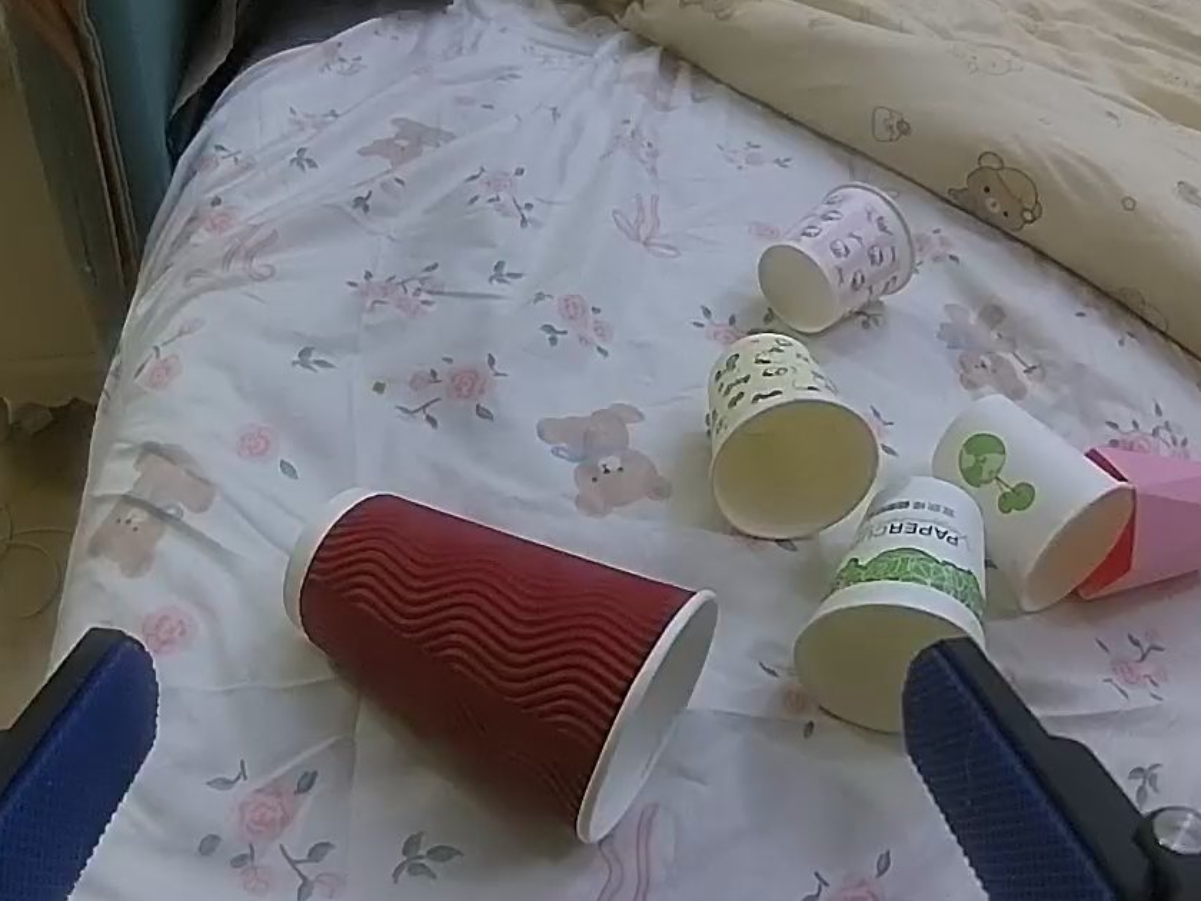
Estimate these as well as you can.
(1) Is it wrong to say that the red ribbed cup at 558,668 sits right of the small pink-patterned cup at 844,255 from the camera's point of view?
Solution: yes
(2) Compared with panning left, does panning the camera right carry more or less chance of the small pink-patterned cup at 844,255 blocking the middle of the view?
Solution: more
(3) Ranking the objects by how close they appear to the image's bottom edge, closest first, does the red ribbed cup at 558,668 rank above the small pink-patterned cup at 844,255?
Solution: yes
